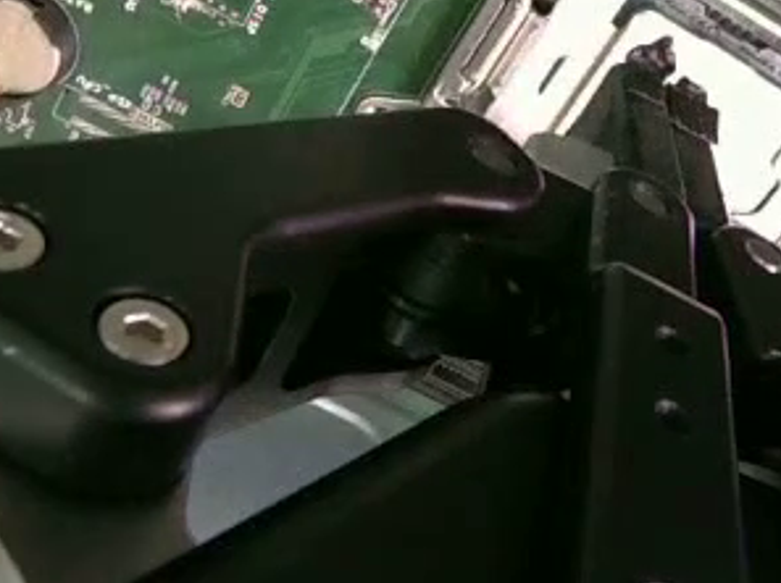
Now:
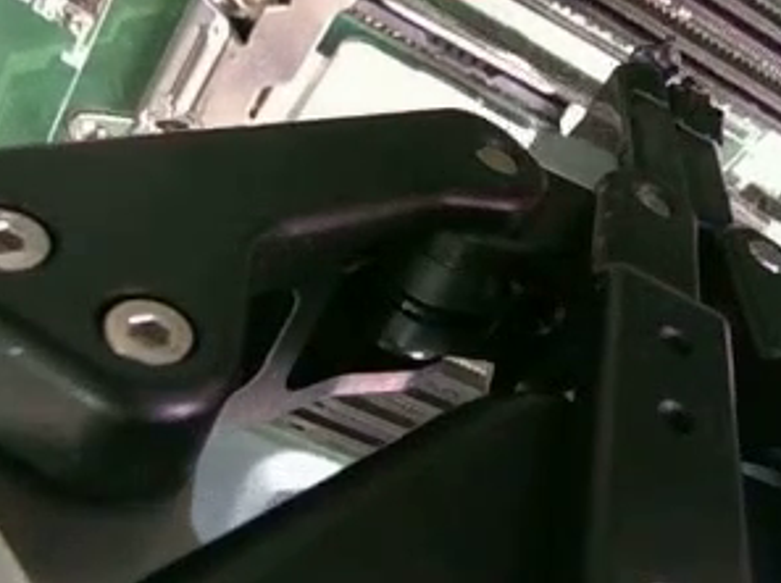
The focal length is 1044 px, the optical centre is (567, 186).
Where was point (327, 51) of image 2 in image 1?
[620, 22]
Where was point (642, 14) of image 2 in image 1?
out of view
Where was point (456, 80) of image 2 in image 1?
[732, 51]
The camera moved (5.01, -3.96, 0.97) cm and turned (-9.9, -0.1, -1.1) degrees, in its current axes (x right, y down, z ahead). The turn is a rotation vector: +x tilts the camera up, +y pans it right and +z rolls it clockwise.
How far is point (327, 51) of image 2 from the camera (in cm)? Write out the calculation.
Same point in image 1: (620, 22)
Lens distortion: small
Corrected for the turn = (620, 22) rotated by (9.9, 0.1, 1.1) degrees = (629, -169)
Disparity in x = 629 - 327 = 302 px
Pixels from centre = 629 - 567 = 62 px
Depth = (focal length * move right - pixels from centre * move ahead) / disparity = (1044 * 5.01 - 62 * 0.97) / 302 = (5230.44 - 60.14) / 302 = 5170.3 / 302 = 17.1 cm
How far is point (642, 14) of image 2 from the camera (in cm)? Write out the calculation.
Same point in image 1: out of view, so can't triangulate
Depth ~ 16.8 cm
